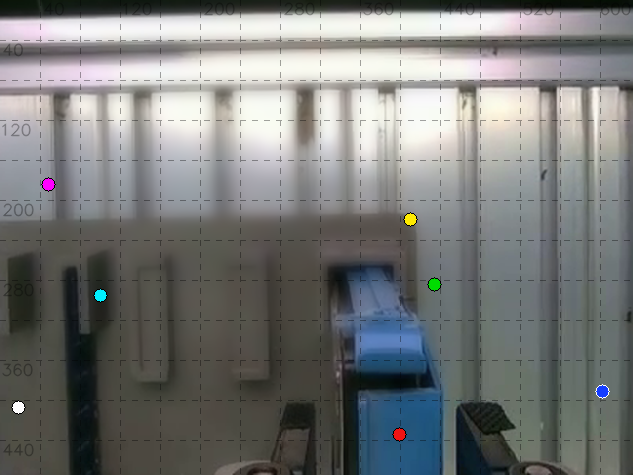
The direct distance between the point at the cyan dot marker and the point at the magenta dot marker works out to 6 centimeters.
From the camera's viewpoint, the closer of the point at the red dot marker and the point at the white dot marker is the point at the red dot marker.
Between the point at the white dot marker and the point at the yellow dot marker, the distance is 21 centimeters.
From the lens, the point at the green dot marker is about 31 centimeters away.
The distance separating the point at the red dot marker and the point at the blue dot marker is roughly 20 centimeters.
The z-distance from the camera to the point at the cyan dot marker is 30 centimeters.
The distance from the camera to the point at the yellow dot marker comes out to 30 centimeters.
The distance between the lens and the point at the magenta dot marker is 31 centimeters.
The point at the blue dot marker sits 31 centimeters from the camera.
